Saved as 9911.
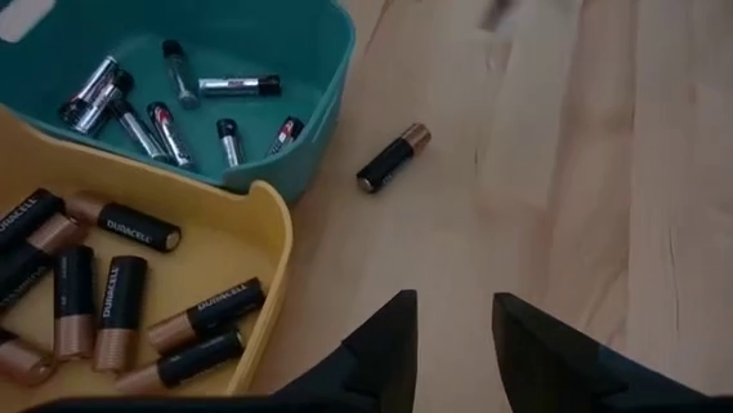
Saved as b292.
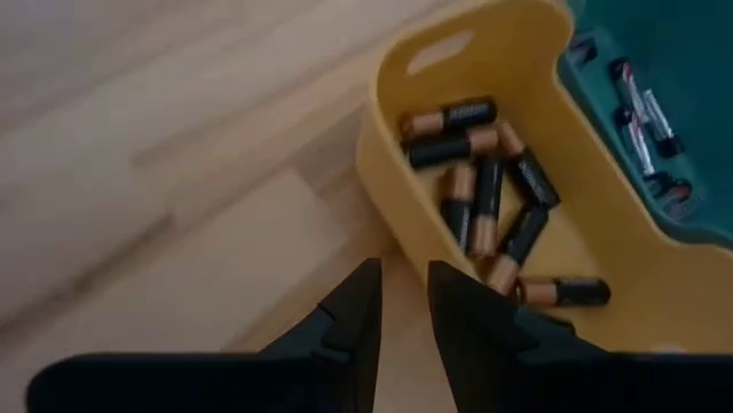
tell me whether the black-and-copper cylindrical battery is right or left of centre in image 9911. Left
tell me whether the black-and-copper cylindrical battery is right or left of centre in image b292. Right
